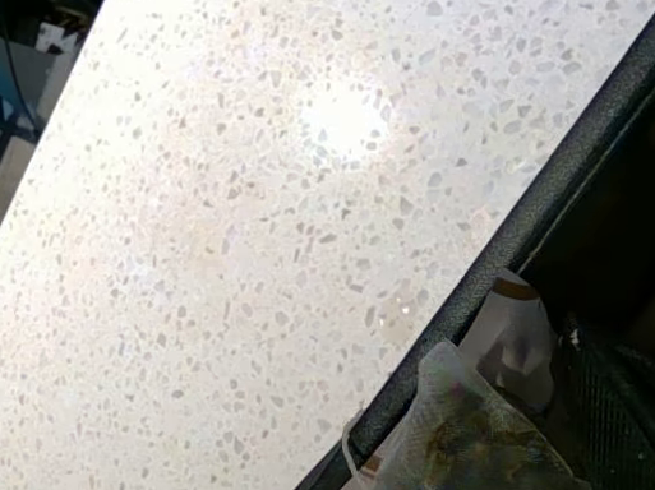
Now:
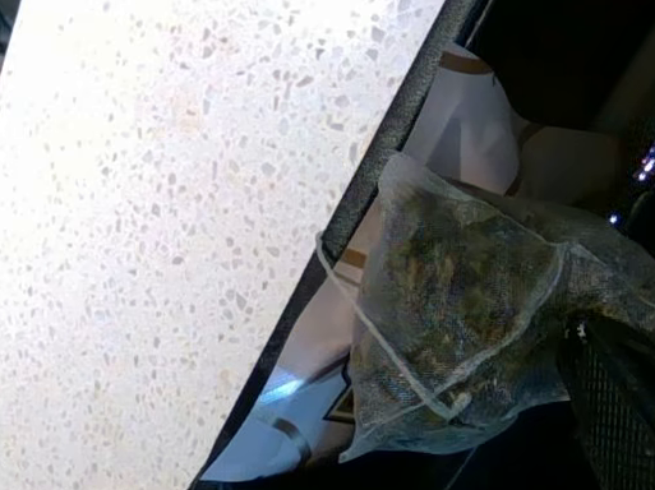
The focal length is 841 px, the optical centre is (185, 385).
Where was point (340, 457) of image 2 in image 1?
out of view
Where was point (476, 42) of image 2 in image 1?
[528, 270]
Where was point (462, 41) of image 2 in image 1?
[516, 267]
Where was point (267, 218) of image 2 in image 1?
[274, 367]
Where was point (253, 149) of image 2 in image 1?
[268, 296]
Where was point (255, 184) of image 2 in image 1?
[266, 331]
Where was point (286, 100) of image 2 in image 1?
[307, 253]
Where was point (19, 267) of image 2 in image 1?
[14, 373]
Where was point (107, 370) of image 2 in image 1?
out of view
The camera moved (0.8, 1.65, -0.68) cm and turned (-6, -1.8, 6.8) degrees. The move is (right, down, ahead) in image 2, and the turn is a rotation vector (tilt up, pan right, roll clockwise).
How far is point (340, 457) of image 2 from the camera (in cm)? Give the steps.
Same point in image 1: out of view, so can't triangulate
Depth ≈ 18.0 cm
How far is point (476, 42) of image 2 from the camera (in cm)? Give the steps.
Same point in image 1: (528, 270)
Lens distortion: small
Without the rotation = (528, 270) rotated by (6, 1.8, -6.8) degrees = (545, 133)
Shift in y = 133 - 42 = 91 px
Pixels from centre = 133 - 385 = -252 px
Depth = (focal length · move down - pixels from centre · move ahead) / shift = (841 · 1.65 - (-252) · (-0.68)) / 91 = (1387.65 - 171.36) / 91 = 1216.29 / 91 = 13.4 cm
